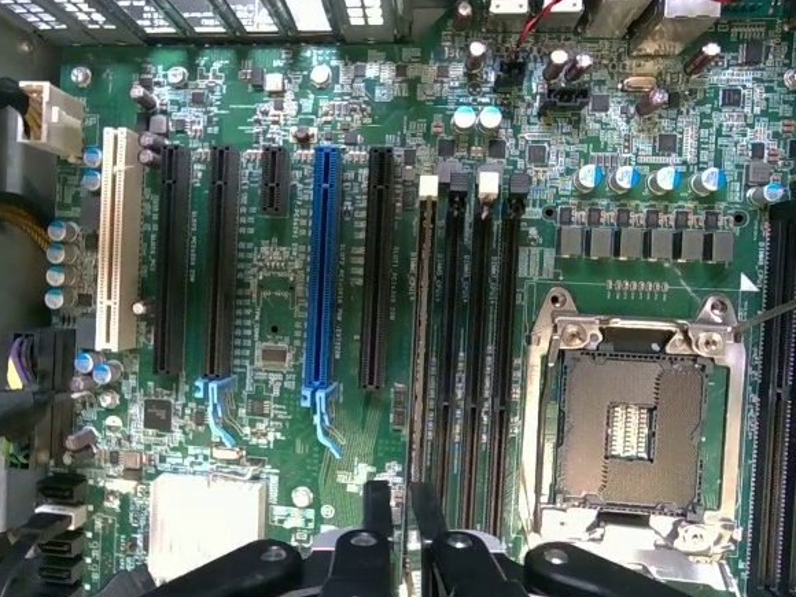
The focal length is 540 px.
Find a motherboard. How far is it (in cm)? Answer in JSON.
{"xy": [461, 261], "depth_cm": 20.3}
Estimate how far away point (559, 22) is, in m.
0.194
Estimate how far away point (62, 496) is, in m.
0.218
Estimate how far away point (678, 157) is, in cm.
19.5
